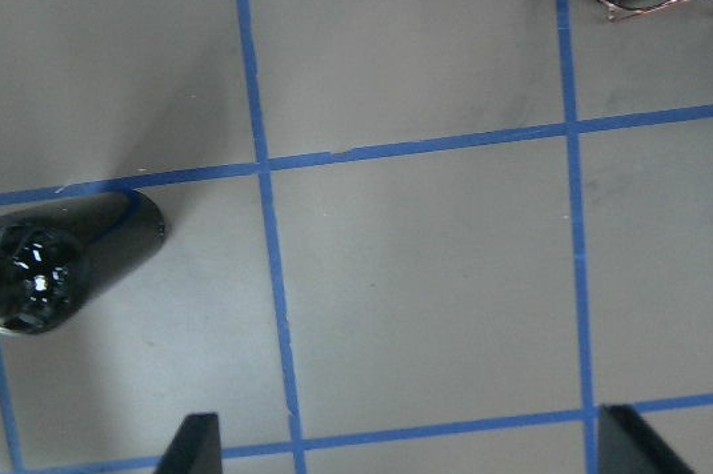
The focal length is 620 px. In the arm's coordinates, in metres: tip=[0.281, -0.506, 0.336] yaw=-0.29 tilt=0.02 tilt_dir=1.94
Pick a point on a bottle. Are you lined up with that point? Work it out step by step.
Bottle: pixel (33, 264)
Going straight down, the gripper lands at: (381, 235)
Error right in the picture: about -0.189 m
Error up in the picture: about 0.012 m, ignoring height (the point only appears below the landing spot because of the viewpoint)
Picture right, in the arm's axes = (cos(yaw), sin(yaw)) = (cos(-0.29), sin(-0.29)) = (0.958, -0.286)
Picture up, in the arm's axes = (-sin(yaw), cos(yaw)) = (0.286, 0.958)
Move = error right * picture right + error up * picture up = -0.189 * (0.958, -0.286) + 0.012 * (0.286, 0.958) = (-0.178, 0.066) m
Target = tip + move = (0.281, -0.506) + (-0.178, 0.066) = (0.103, -0.440) m
Length of the move = sqrt((-0.178)^2 + 0.066^2) = 0.190 m
Lined up (within 0.02 m)? 0.190 >= 0.02, so no
